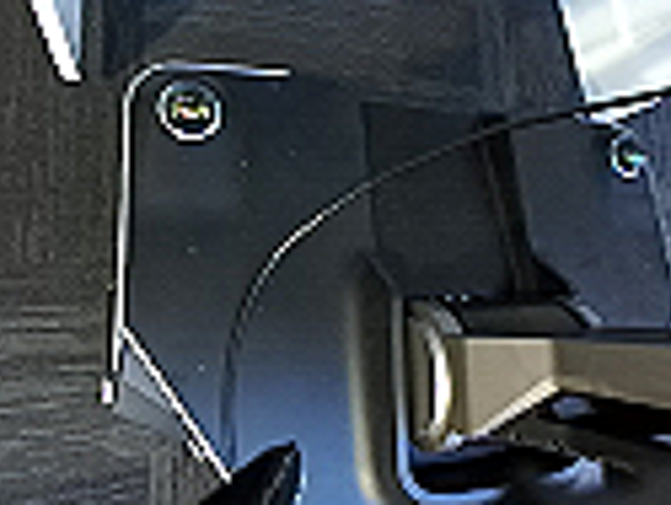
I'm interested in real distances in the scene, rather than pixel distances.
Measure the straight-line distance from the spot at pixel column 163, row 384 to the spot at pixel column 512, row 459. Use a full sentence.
The distance separating the spot at pixel column 163, row 384 and the spot at pixel column 512, row 459 is roughly 35.2 cm.
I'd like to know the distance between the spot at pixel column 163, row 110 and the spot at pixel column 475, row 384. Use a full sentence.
The distance from the spot at pixel column 163, row 110 to the spot at pixel column 475, row 384 is 35.0 cm.
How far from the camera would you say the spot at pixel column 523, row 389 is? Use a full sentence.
Relative to the camera, the spot at pixel column 523, row 389 sits at a depth of 30.9 cm.
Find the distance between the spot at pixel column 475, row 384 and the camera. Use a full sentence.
The depth at the spot at pixel column 475, row 384 is 34.3 cm.
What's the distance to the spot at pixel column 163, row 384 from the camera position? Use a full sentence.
From where the picture was taken, the spot at pixel column 163, row 384 is about 38.8 cm away.
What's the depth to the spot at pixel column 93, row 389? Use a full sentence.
From the viewpoint of this photo, the spot at pixel column 93, row 389 is 63.8 cm away.
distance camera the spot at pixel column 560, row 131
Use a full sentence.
The spot at pixel column 560, row 131 lies at roughly 60.7 cm from the camera.
